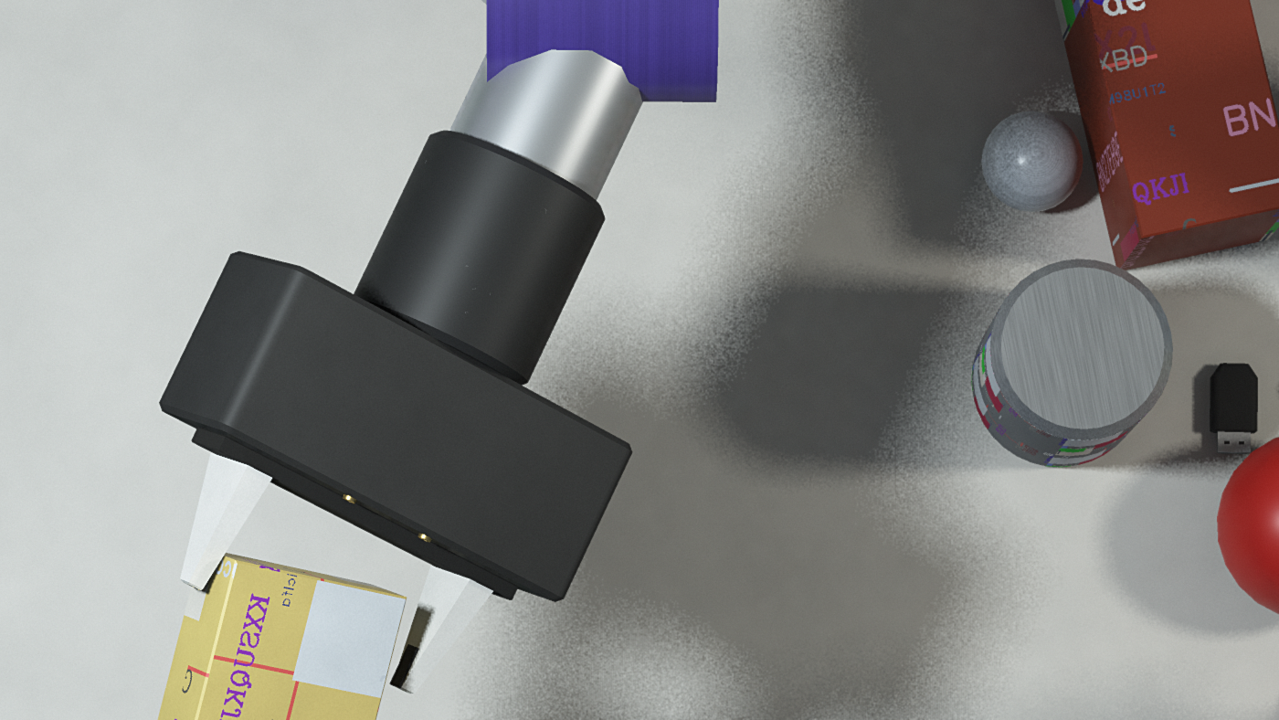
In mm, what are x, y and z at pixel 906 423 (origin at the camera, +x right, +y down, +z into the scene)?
(114, 27, 2080)

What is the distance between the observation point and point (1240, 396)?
6.797 ft

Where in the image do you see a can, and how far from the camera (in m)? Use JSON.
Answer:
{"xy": [1072, 363], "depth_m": 1.972}

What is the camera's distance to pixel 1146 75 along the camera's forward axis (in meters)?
2.003

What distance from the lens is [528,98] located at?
1.741 m

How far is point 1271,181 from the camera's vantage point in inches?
78.64

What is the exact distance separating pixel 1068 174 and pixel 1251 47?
0.101 meters

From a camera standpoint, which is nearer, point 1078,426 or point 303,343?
point 303,343

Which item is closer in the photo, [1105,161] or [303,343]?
[303,343]

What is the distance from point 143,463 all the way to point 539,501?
1.198 ft

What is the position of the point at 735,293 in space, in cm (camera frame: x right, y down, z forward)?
(4.1, -2.8, 208.6)

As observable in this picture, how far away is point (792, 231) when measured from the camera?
2.090 metres

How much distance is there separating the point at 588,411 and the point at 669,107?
0.446 ft

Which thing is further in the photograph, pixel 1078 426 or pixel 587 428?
pixel 1078 426

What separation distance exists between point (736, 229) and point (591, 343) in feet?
0.259

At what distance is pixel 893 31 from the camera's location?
2.102 meters

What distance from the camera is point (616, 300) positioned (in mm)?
2085

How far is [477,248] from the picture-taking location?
172.8cm
